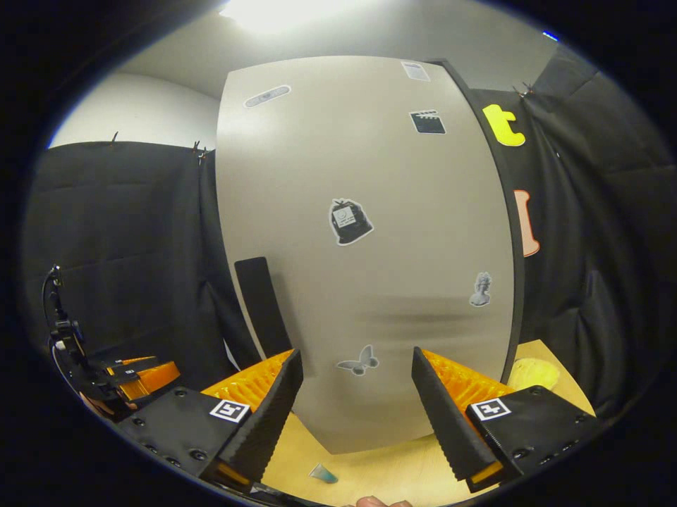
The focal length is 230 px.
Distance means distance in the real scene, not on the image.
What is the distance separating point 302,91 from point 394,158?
0.17 m

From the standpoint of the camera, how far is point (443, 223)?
224 mm

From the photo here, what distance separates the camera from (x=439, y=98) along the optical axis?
0.650 feet

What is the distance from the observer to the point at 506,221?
20.4 centimetres

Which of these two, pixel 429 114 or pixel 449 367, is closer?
pixel 449 367

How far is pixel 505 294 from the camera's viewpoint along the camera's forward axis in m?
0.21

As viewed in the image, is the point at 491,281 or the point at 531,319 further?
the point at 531,319

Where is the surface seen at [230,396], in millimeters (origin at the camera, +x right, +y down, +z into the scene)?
(-54, 76, 78)

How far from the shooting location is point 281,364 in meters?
0.12

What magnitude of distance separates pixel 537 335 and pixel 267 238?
3.156 ft

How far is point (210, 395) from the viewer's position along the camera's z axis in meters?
0.07

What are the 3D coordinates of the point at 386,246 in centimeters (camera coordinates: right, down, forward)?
(5.1, -0.8, 23.8)

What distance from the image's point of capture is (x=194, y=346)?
2.582 feet

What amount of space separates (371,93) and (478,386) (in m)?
0.34

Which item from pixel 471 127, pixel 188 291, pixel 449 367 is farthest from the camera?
pixel 188 291

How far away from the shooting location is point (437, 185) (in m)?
0.22

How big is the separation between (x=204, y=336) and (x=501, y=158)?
114.8 cm

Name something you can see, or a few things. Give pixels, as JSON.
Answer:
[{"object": "cabinet door", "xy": [362, 246]}]
